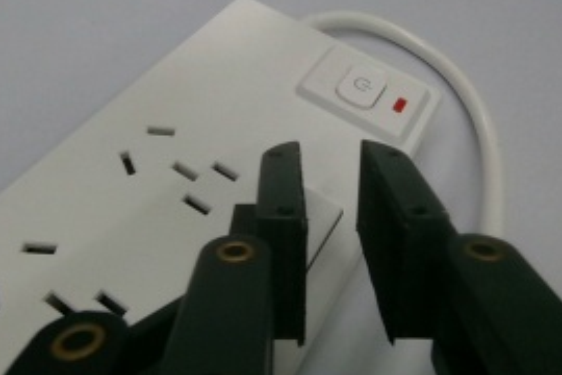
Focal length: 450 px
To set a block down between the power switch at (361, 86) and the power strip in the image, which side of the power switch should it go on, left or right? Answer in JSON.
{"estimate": "left"}
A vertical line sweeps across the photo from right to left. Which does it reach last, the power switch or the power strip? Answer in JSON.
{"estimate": "the power strip"}
